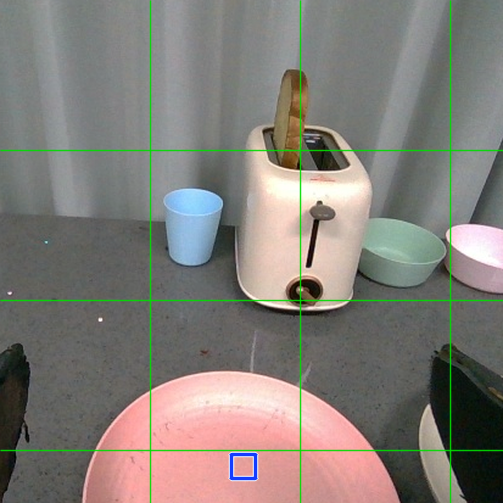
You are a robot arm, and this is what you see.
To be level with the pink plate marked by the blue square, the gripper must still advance 18.5 centimeters.
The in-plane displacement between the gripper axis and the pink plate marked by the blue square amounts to 4.2 centimeters right and 27.8 centimeters down.
